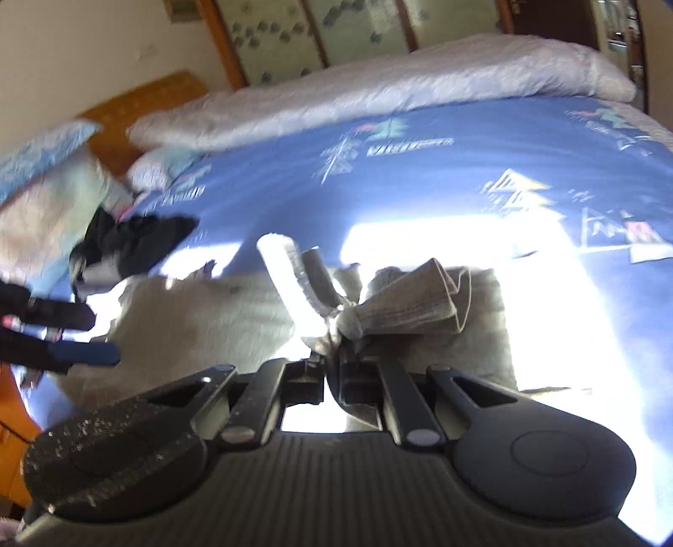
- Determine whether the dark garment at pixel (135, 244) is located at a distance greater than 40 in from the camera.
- No.
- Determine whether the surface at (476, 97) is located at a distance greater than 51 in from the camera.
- No.
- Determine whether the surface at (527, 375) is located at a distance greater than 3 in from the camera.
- Yes.
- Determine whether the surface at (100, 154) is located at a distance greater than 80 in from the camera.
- No.
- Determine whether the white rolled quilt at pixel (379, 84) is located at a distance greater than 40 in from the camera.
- No.
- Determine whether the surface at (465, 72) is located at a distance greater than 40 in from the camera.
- No.
